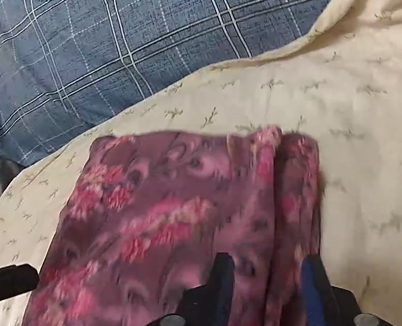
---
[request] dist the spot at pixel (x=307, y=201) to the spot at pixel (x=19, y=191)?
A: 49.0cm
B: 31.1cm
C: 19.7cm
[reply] A
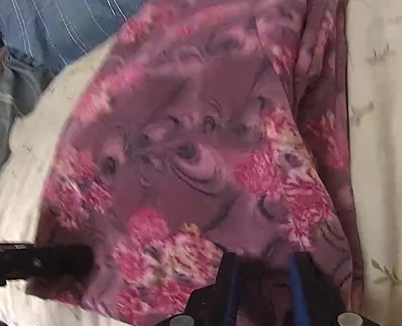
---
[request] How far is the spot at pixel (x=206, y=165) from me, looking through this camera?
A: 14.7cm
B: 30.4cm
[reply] A
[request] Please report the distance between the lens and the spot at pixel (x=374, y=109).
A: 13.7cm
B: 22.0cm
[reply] A
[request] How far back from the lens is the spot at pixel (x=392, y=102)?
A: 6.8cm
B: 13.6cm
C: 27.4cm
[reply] B
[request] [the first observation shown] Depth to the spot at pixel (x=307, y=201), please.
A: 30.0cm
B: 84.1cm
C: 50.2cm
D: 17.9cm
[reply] D
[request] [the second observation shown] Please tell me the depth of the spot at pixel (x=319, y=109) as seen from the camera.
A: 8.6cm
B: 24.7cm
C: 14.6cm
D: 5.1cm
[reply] C
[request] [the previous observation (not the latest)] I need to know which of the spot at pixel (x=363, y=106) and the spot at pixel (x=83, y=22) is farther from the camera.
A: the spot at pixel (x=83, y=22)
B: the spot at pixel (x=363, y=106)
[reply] A
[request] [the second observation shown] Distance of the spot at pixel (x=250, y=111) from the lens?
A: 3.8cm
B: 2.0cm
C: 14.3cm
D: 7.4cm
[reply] C
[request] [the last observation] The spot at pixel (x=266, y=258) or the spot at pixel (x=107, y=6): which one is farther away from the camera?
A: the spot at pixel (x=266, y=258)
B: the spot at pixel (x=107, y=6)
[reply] B
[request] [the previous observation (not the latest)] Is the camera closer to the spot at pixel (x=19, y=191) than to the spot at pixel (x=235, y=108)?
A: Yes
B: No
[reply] B
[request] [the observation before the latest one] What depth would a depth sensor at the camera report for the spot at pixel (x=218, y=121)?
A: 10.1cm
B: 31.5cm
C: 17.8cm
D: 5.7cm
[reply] B
